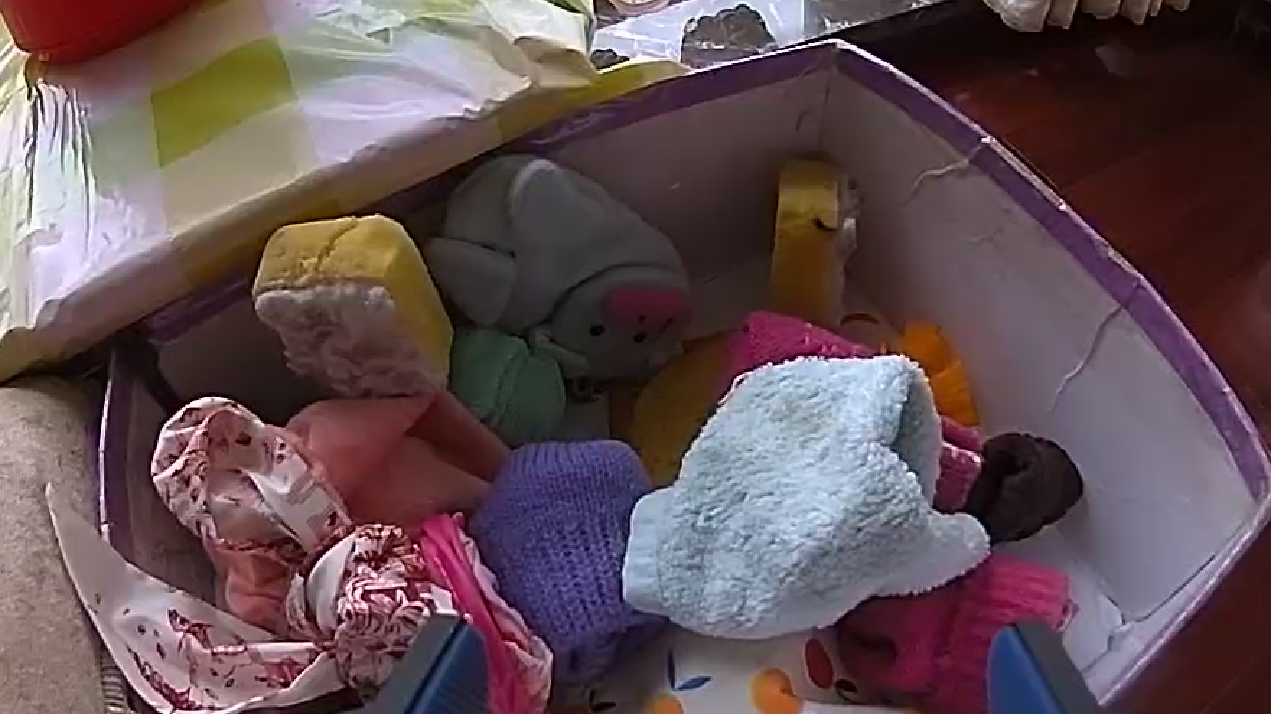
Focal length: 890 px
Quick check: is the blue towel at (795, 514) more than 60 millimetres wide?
Yes
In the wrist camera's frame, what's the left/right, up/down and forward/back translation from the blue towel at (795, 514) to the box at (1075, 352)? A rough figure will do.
102 millimetres to the right, 46 millimetres up, 67 millimetres forward
